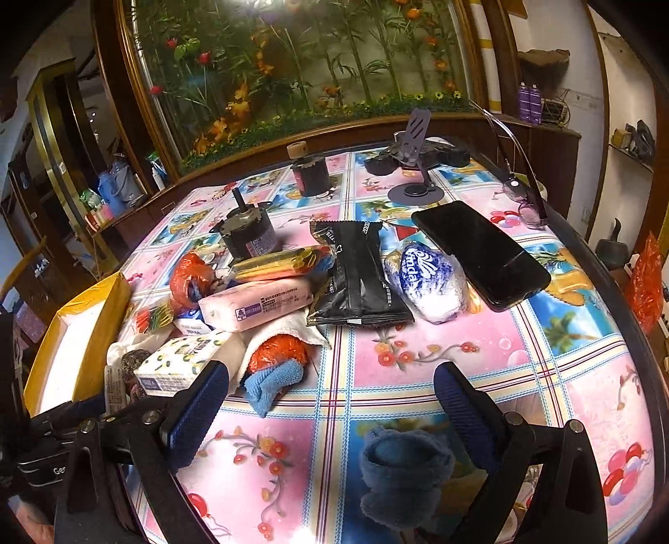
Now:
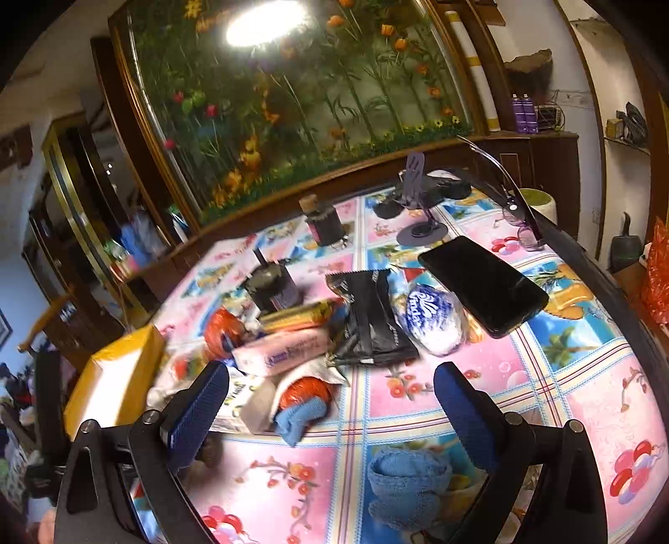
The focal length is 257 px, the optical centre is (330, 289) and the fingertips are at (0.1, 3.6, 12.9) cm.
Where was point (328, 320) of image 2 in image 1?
[311, 270]
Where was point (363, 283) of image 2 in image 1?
[352, 234]
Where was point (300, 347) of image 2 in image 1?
[276, 298]
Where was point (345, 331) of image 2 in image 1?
[331, 285]
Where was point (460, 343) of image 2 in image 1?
[458, 312]
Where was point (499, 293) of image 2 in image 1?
[500, 263]
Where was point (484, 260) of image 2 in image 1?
[485, 228]
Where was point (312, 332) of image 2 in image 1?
[292, 282]
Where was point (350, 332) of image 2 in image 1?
[336, 286]
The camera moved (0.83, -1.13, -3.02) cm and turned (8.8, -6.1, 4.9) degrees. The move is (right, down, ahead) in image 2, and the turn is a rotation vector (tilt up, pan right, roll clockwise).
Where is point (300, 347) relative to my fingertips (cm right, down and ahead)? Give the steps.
Same point in image 1: (276, 298)
Lens distortion: small
Without the rotation = (276, 298) rotated by (-8.8, 6.1, -4.9) degrees = (306, 341)
Shift in x = 306 - 300 = 6 px, too small to triangulate
Depth by eye ≈ 21.1 cm
Right of the camera ≈ -2.6 cm
Down from the camera ≈ 4.9 cm
Offset = (right, down, depth) - fingertips = (-2.6, 4.9, 21.1) - (0.1, 3.6, 12.9) = (-2.7, 1.3, 8.2) cm
Would closing now pinch that exact spot? no
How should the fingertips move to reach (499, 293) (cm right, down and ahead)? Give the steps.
Same point in image 1: (500, 263)
Lens distortion: noticeable, but triangulation still works here
Without the rotation = (500, 263) rotated by (-8.8, 6.1, -4.9) degrees = (539, 285)
Shift in x = 539 - 499 = 40 px
Pixels from centre = 539 - 330 = 209 px
Depth = (focal length * move right - pixels from centre * move ahead) / shift = (257 * 0.83 - 209 * (-3.02)) / 40 = (213.31 - (-631.18)) / 40 = 844.49 / 40 = 21.1 cm
Right of the camera ≈ 16.4 cm
Down from the camera ≈ 0.4 cm
Offset = (right, down, depth) - fingertips = (16.4, 0.4, 21.1) - (0.1, 3.6, 12.9) = (16.3, -3.2, 8.2) cm
Would closing now pinch that exact spot? no
